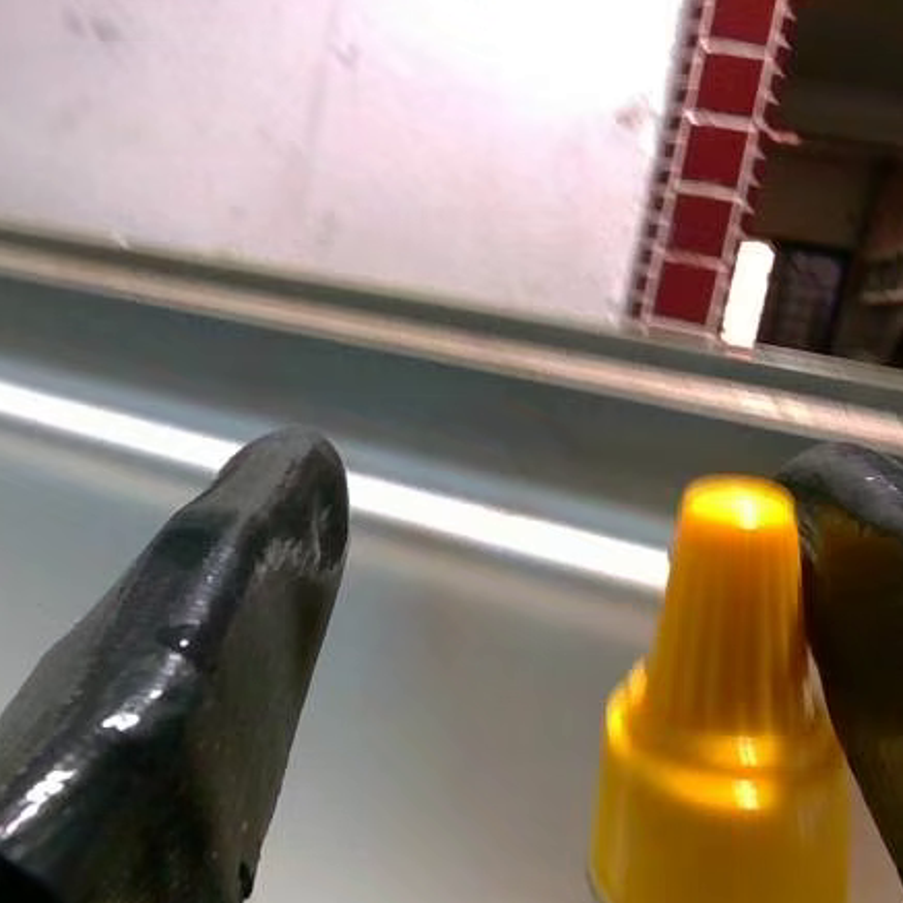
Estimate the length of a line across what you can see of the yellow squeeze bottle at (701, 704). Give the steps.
Real size ≈ 2.2 cm
Edge pixels: (608, 704), (819, 704)
Size in pixels = 819 - 608 = 211 px
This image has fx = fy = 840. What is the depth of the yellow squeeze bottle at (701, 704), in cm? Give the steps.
Distance from the camera = focal length · real size / size in pixels = 840 · 2.2 / 211 = 8.8 cm
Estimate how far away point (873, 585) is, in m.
0.077
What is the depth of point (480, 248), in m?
0.740
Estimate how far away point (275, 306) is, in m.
0.206
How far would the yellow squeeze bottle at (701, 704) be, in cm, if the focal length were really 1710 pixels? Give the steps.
Distance from the camera = focal length · real size / size in pixels = 1710 · 2.2 / 211 = 17.8 cm
